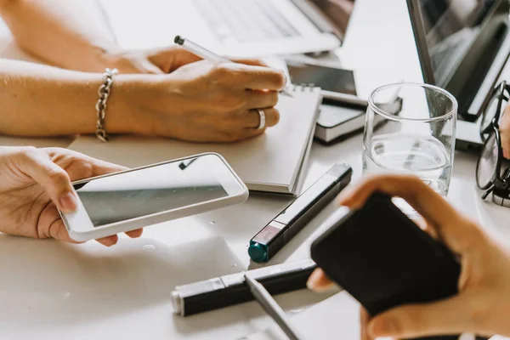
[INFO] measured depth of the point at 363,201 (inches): 18.6
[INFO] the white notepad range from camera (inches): 27.2
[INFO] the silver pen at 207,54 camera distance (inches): 28.7
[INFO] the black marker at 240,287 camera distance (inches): 22.6
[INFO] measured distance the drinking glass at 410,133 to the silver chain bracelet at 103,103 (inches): 9.6
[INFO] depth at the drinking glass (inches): 26.6
